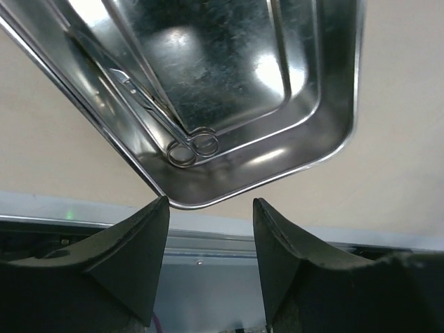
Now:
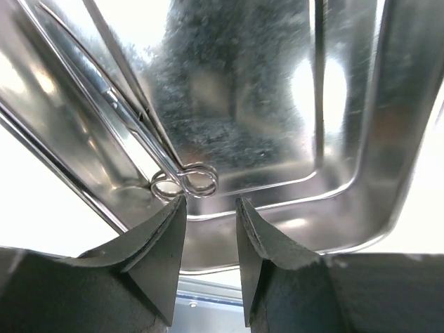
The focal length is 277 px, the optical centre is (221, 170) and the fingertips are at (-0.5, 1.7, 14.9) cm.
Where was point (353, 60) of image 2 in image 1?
out of view
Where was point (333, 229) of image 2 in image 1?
[310, 147]
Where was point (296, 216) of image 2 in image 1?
[278, 144]
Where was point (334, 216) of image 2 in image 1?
[309, 136]
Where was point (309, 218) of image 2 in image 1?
[289, 143]
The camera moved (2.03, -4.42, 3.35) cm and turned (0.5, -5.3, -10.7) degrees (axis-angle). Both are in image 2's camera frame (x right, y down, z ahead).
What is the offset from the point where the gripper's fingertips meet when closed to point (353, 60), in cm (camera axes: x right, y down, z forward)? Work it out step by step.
Match in image 1: out of view, so can't triangulate
Estimated depth ≈ 13.0 cm
Right of the camera = (x − centre x) × depth ÷ focal length = (353 − 221) × 13.0 ÷ 277 = 6.2 cm
Down from the camera = (y − centre y) × depth ÷ focal length = (60 − 170) × 13.0 ÷ 277 = -5.2 cm
From the fingertips = (right, down, depth) − fingertips = (6.2, -5.2, 13.0) − (-0.5, 1.7, 14.9) = (6.7, -6.9, -1.9) cm
Between the fingers? no
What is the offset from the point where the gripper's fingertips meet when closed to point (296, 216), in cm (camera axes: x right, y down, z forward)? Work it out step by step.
Match in image 1: (278, 144)
Lens distortion: small
Without the rotation = (278, 144) rotated by (-0.5, 5.3, 10.7) degrees = (309, 160)
Shift in y = 160 − 216 = -56 px
Pixels from centre = 160 − 170 = -10 px
Depth = (focal length × move down − pixels from centre × move ahead) ÷ shift = (277 × (-4.42) − (-10) × 3.35) ÷ (-56) = (-1224.34 − (-33.5)) ÷ (-56) = -1190.84 ÷ (-56) = 21.3 cm
Right of the camera = (x − centre x) × depth ÷ focal length = (296 − 221) × 21.3 ÷ 277 = 5.8 cm
Down from the camera = (y − centre y) × depth ÷ focal length = (216 − 170) × 21.3 ÷ 277 = 3.5 cm
From the fingertips = (right, down, depth) − fingertips = (5.8, 3.5, 21.3) − (-0.5, 1.7, 14.9) = (6.3, 1.8, 6.4) cm
Between the fingers? no
